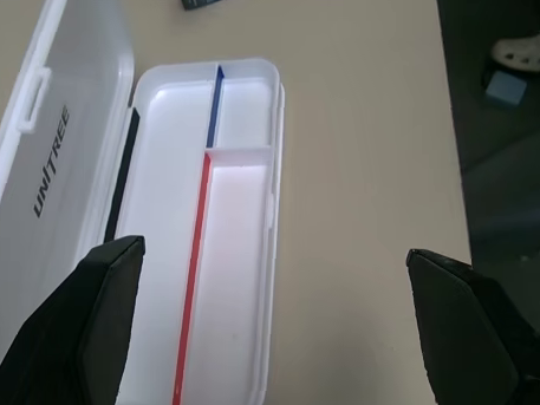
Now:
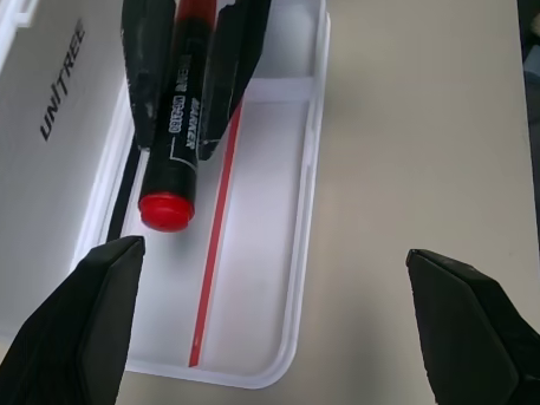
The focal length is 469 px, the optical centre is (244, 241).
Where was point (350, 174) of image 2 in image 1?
[307, 231]
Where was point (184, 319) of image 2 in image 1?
[165, 370]
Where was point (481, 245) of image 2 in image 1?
hidden
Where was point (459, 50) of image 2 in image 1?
[398, 115]
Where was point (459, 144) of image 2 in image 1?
[400, 201]
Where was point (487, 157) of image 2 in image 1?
[425, 212]
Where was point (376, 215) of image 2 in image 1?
[331, 268]
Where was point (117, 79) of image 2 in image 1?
[97, 155]
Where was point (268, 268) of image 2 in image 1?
[238, 320]
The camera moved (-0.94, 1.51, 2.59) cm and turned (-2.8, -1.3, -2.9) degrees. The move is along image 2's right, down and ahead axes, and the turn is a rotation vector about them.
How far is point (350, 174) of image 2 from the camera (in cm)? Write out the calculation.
Match in image 1: (307, 231)
Lens distortion: small
Corrected for the turn = (307, 231) rotated by (2.8, 1.3, 2.9) degrees = (319, 211)
Disparity in y = 211 - 174 = 37 px
Pixels from centre = 211 - 241 = -30 px
Depth = (focal length * move down - pixels from centre * move ahead) / disparity = (469 * 1.51 - (-30) * 2.59) / 37 = (708.19 - (-77.7)) / 37 = 785.89 / 37 = 21.2 cm
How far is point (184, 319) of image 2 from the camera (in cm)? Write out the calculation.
Match in image 1: (165, 370)
Lens distortion: small
Corrected for the turn = (165, 370) rotated by (2.8, 1.3, 2.9) degrees = (171, 341)
Disparity in y = 341 - 319 = 22 px
Pixels from centre = 341 - 241 = 100 px
Depth = (focal length * move down - pixels from centre * move ahead) / disparity = (469 * 1.51 - 100 * 2.59) / 22 = (708.19 - 259) / 22 = 449.19 / 22 = 20.4 cm
